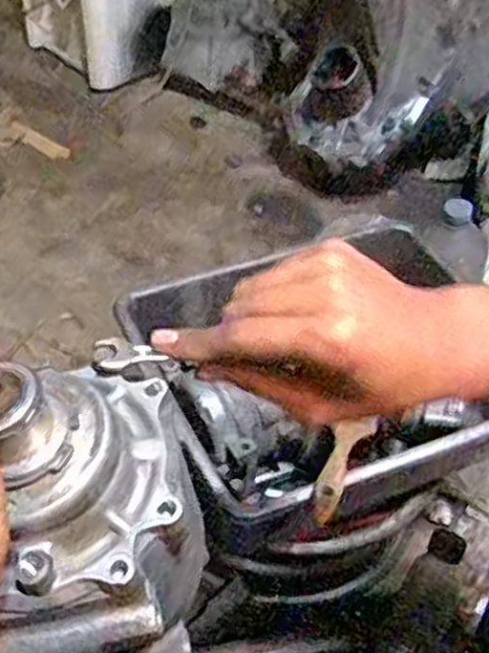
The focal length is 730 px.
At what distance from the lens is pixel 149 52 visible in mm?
1557

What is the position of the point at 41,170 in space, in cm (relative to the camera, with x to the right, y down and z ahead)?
(-38.1, -28.9, 135.7)

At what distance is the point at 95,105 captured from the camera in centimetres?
152.4

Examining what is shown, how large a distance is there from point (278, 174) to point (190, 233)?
24.0 cm

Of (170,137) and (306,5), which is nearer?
(306,5)

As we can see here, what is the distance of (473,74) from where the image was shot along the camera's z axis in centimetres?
126.9

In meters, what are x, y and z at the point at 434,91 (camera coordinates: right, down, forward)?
(0.312, -0.390, 1.256)

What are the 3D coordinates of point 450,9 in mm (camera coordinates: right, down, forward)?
(329, -512, 1226)

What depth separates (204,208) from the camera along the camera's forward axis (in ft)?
4.353

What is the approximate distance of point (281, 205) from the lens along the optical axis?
52.52 inches

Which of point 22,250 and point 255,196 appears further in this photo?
point 255,196

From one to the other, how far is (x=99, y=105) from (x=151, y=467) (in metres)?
1.344

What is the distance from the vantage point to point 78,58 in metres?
1.581

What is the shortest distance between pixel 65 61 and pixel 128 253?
0.613 m

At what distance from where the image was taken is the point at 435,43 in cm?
121.5

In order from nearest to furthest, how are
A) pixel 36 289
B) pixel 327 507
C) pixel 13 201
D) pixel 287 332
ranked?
1. pixel 287 332
2. pixel 327 507
3. pixel 36 289
4. pixel 13 201

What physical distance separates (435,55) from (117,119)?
636 millimetres

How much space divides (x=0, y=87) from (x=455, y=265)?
1.062 metres

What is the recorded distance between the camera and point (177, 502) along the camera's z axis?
11.94 inches

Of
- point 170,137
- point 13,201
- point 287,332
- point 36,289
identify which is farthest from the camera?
point 170,137

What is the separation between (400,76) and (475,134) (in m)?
0.199

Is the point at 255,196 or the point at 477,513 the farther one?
the point at 255,196

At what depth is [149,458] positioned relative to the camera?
0.318 m
